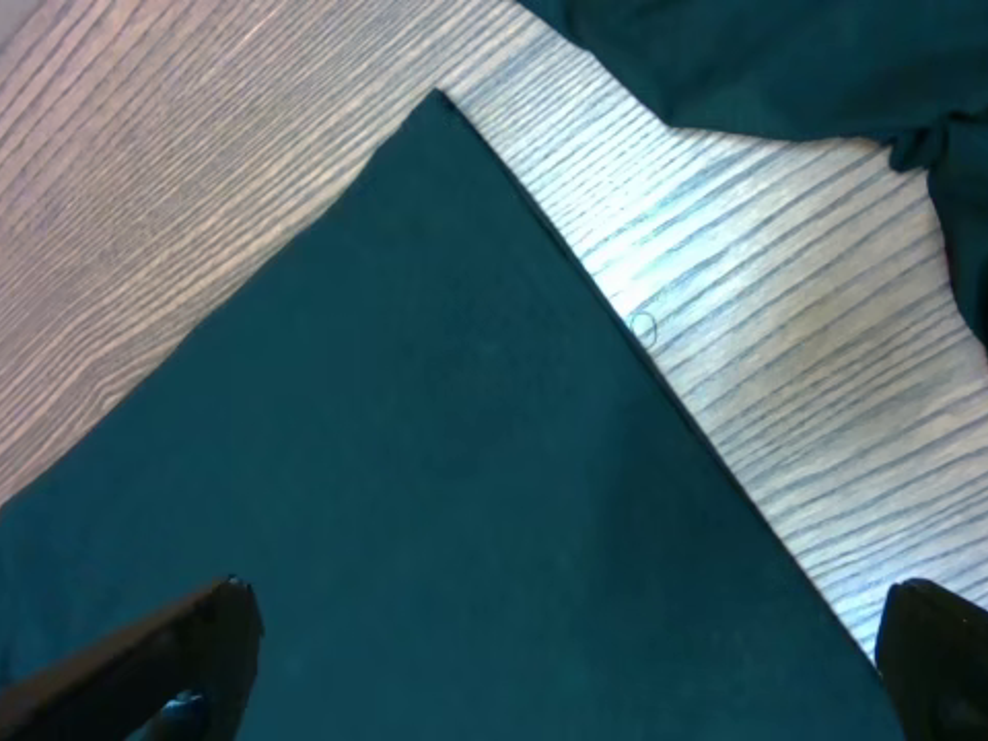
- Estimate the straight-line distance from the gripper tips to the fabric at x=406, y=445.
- From the end effector fingertips to the fabric at x=406, y=445 it is 22.6 cm.
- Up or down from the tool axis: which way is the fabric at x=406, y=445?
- In the tool frame, pointing straight at the fabric at x=406, y=445 requires the gripper to move down.
